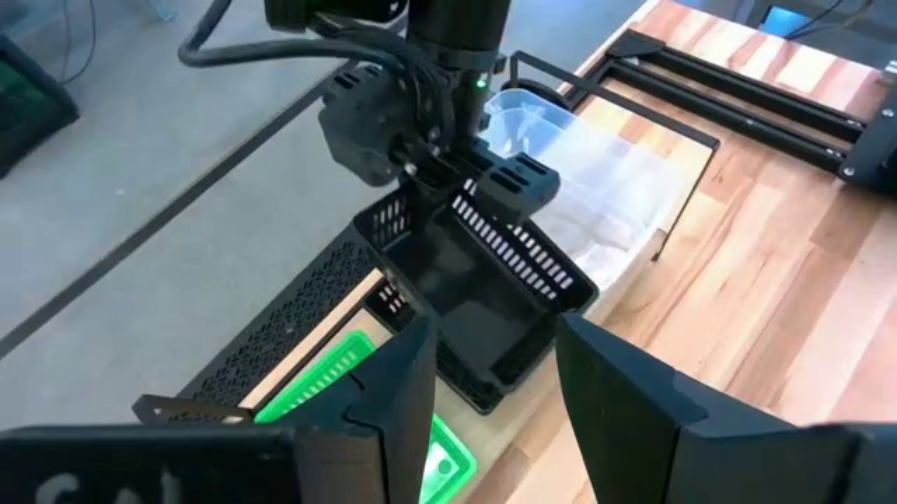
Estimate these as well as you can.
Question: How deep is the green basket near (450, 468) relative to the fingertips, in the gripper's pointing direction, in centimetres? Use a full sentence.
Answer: For the fingertips to be even with the green basket near (450, 468), the arm must advance 17.7 centimetres.

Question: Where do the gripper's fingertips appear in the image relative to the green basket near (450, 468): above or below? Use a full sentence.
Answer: In the image, the gripper's fingertips are above the green basket near (450, 468).

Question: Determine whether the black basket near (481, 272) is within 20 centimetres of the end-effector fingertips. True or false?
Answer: false

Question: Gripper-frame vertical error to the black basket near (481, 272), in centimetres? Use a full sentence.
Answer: For the arm to point straight at the black basket near (481, 272), its up/down shift in the gripper's frame is 8.0 centimetres down.

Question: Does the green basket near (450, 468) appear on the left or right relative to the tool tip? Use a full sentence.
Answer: With respect to the fingers, the green basket near (450, 468) is located on the left.

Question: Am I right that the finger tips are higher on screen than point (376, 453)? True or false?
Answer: True.

